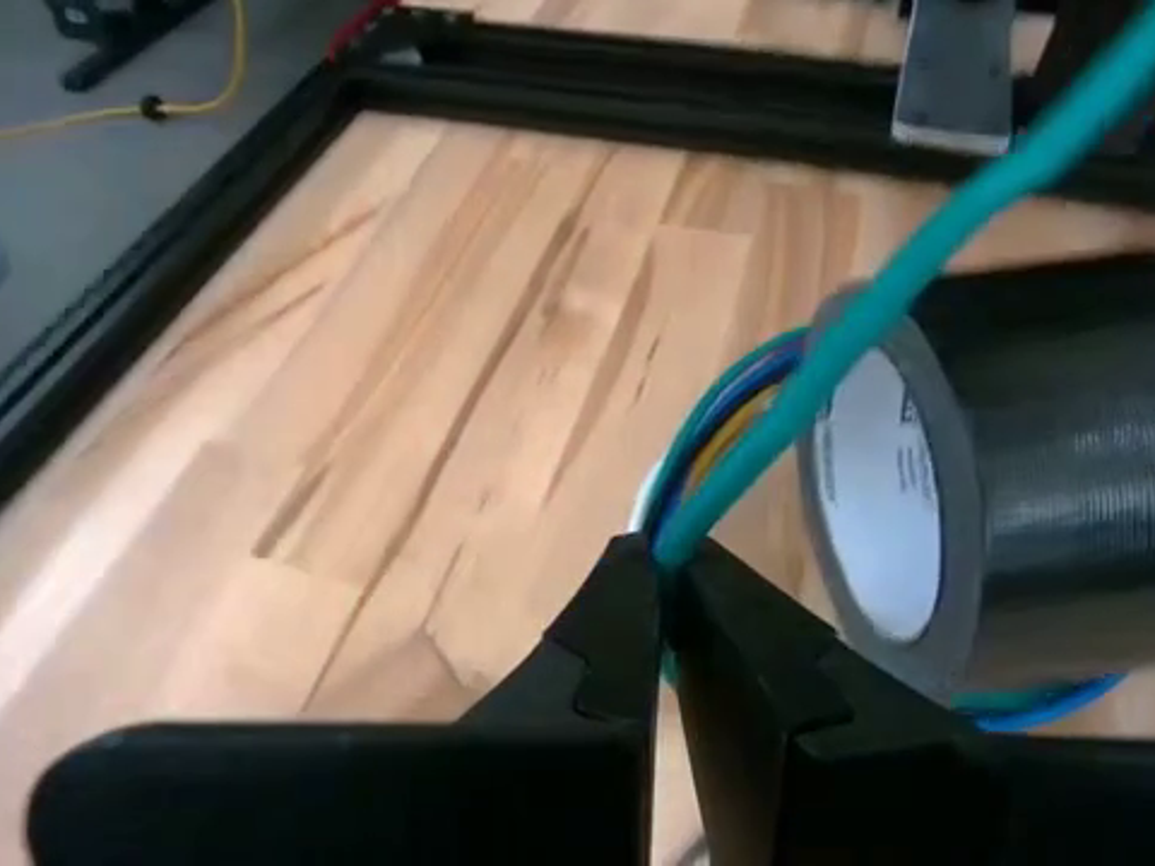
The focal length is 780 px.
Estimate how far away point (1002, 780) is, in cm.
3.4
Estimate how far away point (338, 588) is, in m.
0.25
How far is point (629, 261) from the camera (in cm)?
33.9
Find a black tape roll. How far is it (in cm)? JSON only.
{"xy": [1071, 446], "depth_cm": 15.0}
